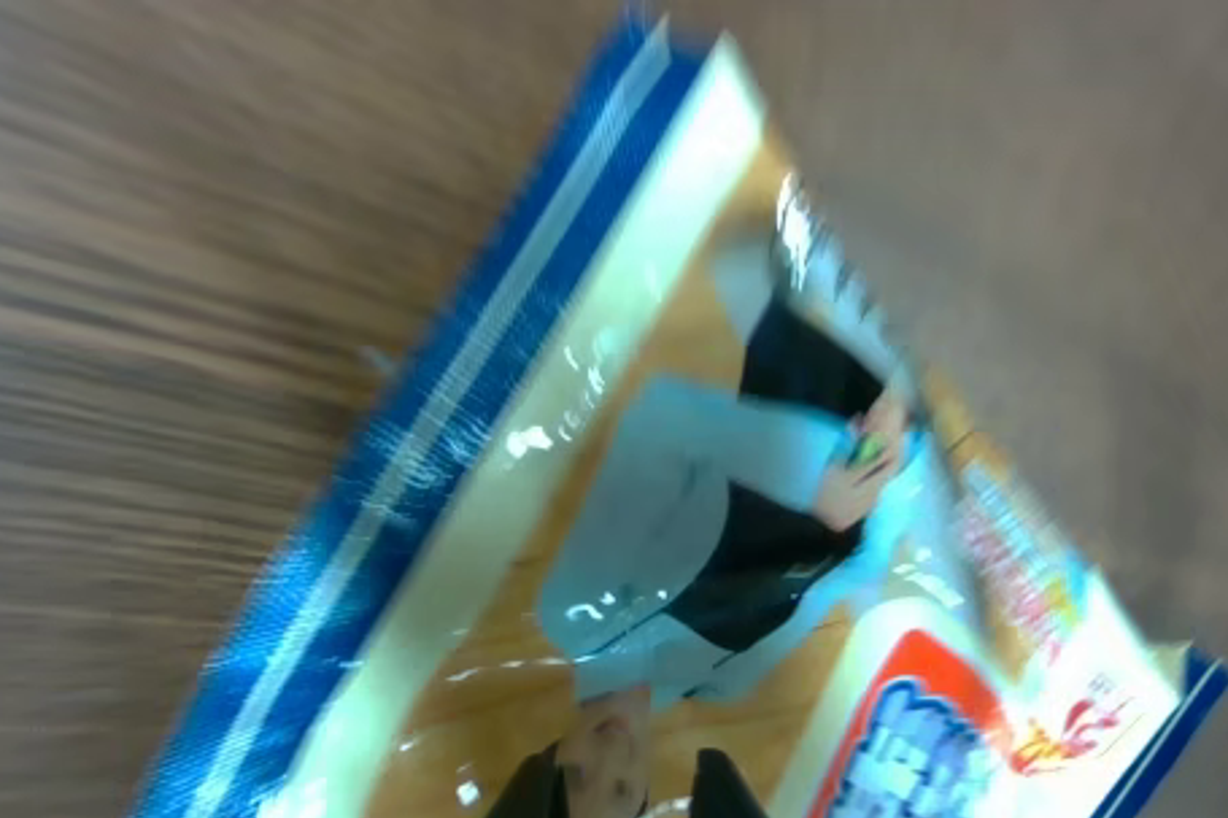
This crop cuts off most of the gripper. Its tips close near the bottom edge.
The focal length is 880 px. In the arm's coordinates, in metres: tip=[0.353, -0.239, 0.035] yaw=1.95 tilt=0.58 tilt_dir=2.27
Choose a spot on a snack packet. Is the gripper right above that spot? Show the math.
Snack packet: pixel (673, 541)
Spot straight below the gripper: (524, 697)
Error right in the picture ≈ 0.020 m
Error up in the picture ≈ 0.020 m
Picture right, in the arm's axes = (cos(yaw), sin(yaw)) = (cos(1.95), sin(1.95)) = (-0.370, 0.929)
Picture up, in the arm's axes = (-sin(yaw), cos(yaw)) = (-0.929, -0.370)
Move = error right × picture right + error up × picture up = 0.020 × (-0.370, 0.929) + 0.020 × (-0.929, -0.370) = (-0.026, 0.011) m
Target = tip + move = (0.353, -0.239) + (-0.026, 0.011) = (0.327, -0.228) m
Length of the move = √((-0.026)² + 0.011²) = 0.028 m
Lined up (within 0.02 m)? 0.028 ≥ 0.02, so no
